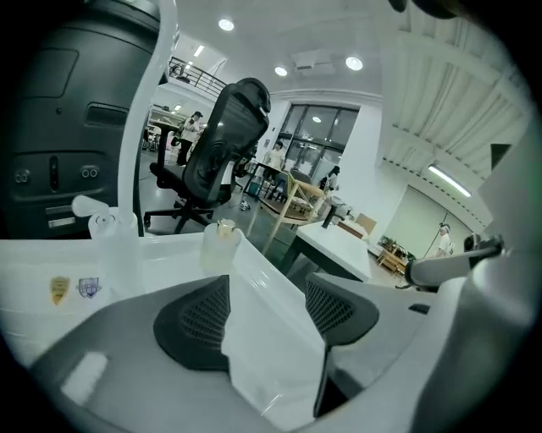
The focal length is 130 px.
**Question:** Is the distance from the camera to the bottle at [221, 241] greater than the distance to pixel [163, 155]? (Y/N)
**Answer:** N.

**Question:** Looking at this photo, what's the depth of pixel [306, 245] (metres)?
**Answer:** About 0.616 m.

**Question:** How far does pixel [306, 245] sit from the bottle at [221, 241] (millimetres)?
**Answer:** About 500 mm.

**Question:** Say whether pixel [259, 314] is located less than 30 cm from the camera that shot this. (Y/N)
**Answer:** Y.

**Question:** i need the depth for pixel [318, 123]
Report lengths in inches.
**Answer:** About 180.6 in.

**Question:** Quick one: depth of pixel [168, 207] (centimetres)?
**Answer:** About 111.4 cm.

